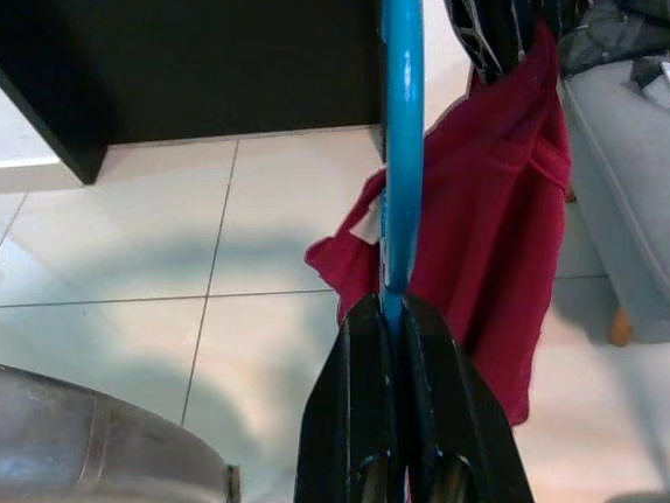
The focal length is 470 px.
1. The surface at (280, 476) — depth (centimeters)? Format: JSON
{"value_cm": 81.9}
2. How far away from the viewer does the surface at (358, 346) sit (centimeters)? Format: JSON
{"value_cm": 8.0}
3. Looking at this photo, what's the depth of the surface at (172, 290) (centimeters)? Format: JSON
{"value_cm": 105.1}
